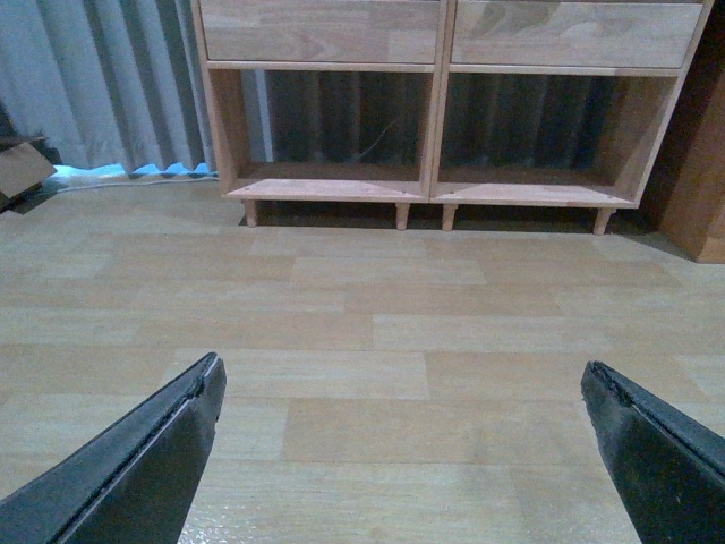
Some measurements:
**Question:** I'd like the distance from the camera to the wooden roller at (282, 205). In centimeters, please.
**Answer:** wooden roller not found

**Question:** The point at (638, 88) to the point at (566, 266), how far, in centimeters?
**Answer:** 53.6

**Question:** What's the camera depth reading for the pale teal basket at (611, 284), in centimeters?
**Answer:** no pale teal basket visible

**Question:** depth of the point at (610, 432)
In centimeters, please.
**Answer:** 9.2

**Question:** depth from camera for the shelf at (436, 113)
In centimeters, please.
**Answer:** 115.0

